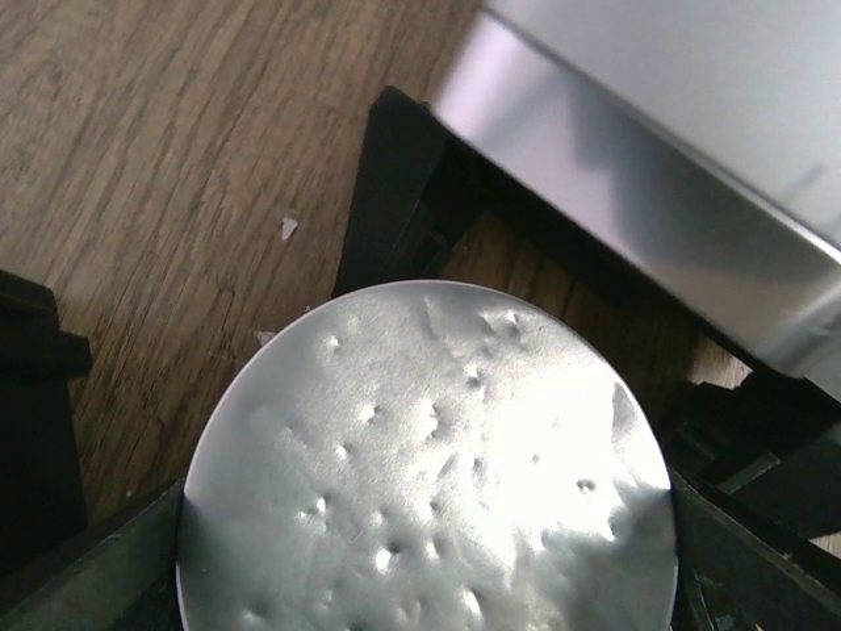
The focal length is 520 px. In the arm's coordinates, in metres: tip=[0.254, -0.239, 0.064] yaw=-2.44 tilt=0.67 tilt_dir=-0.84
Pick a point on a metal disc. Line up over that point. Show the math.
Metal disc: at (427, 459)
Where the gripper would land: (429, 507)
Gap right in the picture ≈ 0.001 m
Gap up in the picture ≈ 0.009 m
Picture right, in the arm's axes = (cos(yaw), sin(yaw)) = (cos(-2.44), sin(-2.44)) = (-0.764, -0.645)
Picture up, in the arm's axes = (-sin(yaw), cos(yaw)) = (0.645, -0.764)
Move = gap right × picture right + gap up × picture up = 0.001 × (-0.764, -0.645) + 0.009 × (0.645, -0.764) = (0.005, -0.008) m
New position = tip + move = (0.254, -0.239) + (0.005, -0.008) = (0.259, -0.247) m
Length of the move = √(0.005² + (-0.008)²) = 0.009 m
Lined up before the move (within 0.02 m)? 0.009 < 0.02, so yes
